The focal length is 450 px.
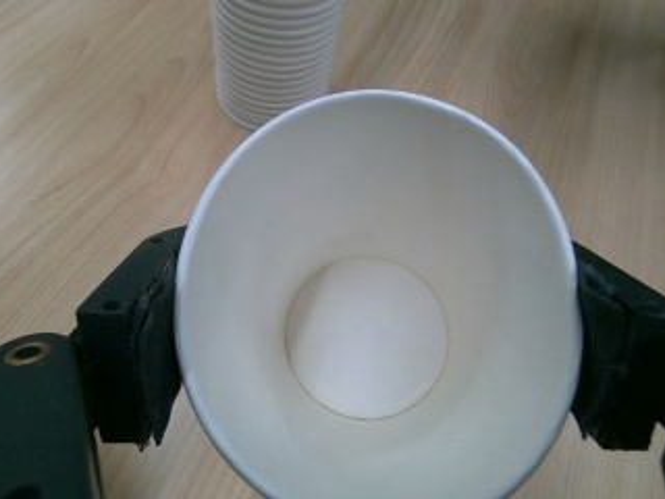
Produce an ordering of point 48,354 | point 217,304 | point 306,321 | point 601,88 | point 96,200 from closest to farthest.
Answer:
point 48,354 → point 217,304 → point 306,321 → point 96,200 → point 601,88

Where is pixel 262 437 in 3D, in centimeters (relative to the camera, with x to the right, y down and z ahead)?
(-1.3, 3.5, 8.2)

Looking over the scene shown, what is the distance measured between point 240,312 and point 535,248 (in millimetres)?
62

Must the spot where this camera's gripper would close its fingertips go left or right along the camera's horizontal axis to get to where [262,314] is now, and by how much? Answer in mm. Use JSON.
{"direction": "left", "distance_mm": 21}

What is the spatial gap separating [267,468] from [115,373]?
2.9cm

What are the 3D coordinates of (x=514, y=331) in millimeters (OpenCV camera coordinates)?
(37, 17, 94)

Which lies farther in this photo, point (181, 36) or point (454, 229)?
point (181, 36)

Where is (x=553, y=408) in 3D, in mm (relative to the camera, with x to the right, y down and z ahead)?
(37, 27, 78)

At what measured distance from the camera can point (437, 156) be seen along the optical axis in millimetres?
97

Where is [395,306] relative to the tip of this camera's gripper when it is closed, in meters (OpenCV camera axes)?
(0.015, 0.009, 0.021)

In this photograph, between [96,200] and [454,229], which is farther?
[96,200]

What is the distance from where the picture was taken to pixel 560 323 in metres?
0.084

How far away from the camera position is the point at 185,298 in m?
0.080

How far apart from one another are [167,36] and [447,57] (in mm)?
209

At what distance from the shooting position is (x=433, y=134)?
0.093 m

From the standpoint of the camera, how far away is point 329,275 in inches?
5.54

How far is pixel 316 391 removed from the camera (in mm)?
124

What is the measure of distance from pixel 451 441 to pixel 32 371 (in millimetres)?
74

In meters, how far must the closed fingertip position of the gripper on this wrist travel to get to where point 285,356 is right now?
0.032

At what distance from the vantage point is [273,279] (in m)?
0.118

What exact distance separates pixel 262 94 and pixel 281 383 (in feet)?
0.636

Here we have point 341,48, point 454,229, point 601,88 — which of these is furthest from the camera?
point 601,88

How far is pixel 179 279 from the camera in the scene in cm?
8.0

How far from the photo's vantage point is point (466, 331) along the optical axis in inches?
4.54

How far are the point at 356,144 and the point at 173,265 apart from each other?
4.6 cm

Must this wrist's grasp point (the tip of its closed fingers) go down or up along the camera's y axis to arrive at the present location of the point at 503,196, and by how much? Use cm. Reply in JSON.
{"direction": "up", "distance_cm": 1.8}

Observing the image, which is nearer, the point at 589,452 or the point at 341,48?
the point at 589,452
